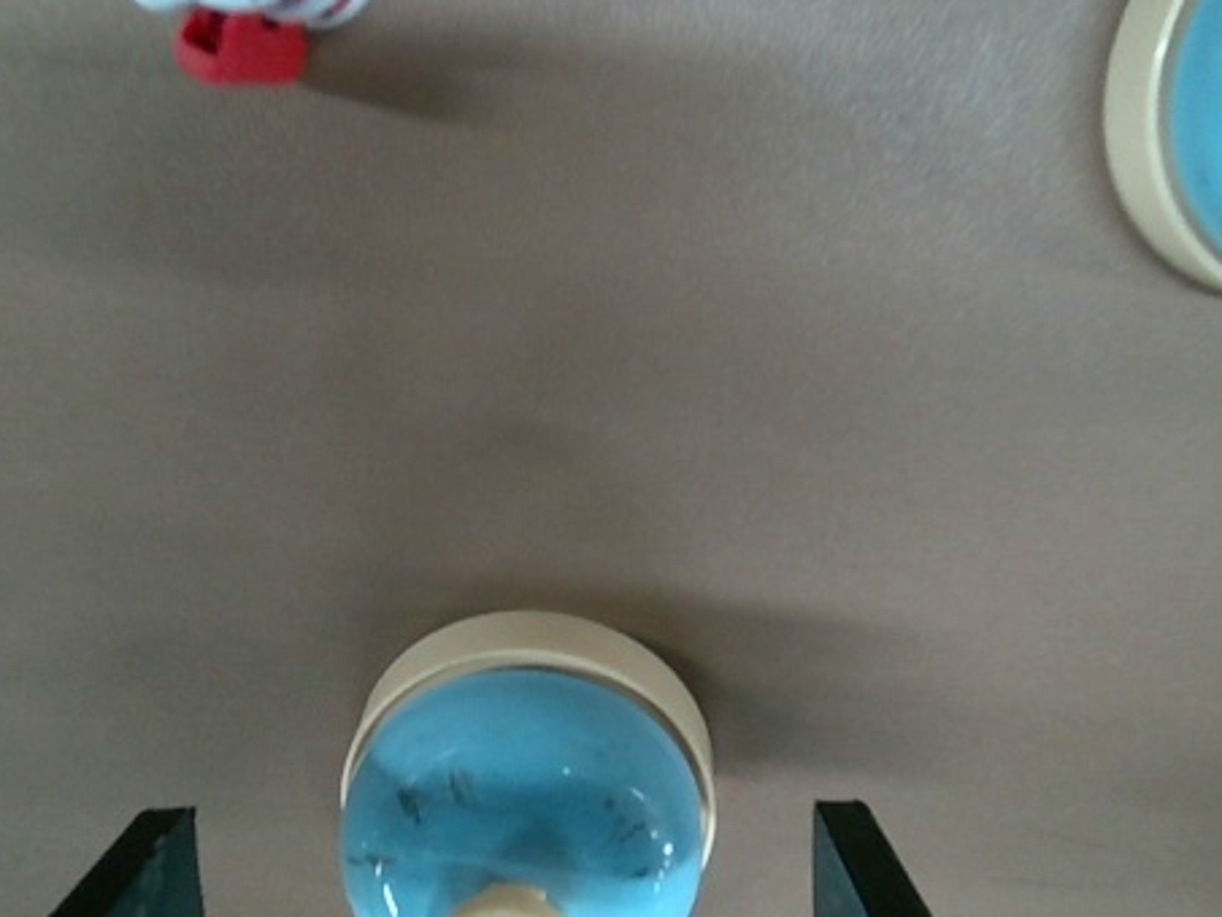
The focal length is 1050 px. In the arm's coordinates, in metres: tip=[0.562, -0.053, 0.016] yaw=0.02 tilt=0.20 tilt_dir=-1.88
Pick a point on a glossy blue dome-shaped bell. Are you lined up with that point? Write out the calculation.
Glossy blue dome-shaped bell: at (528, 769)
Going straight down, the gripper lands at: (505, 823)
Gap right in the image ~ 0.005 m
Gap up in the image ~ 0.015 m
Image right, in the arm's axes = (cos(yaw), sin(yaw)) = (cos(0.02), sin(0.02)) = (1.000, 0.020)
Image up, in the arm's axes = (-sin(yaw), cos(yaw)) = (-0.020, 1.000)
Move = gap right * image right + gap up * image up = 0.005 * (1.000, 0.020) + 0.015 * (-0.020, 1.000) = (0.005, 0.015) m
New position = tip + move = (0.562, -0.053) + (0.005, 0.015) = (0.567, -0.038) m
Length of the move = sqrt(0.005**2 + 0.015**2) = 0.016 m
Lined up (within 0.02 m)? 0.016 < 0.02, so yes
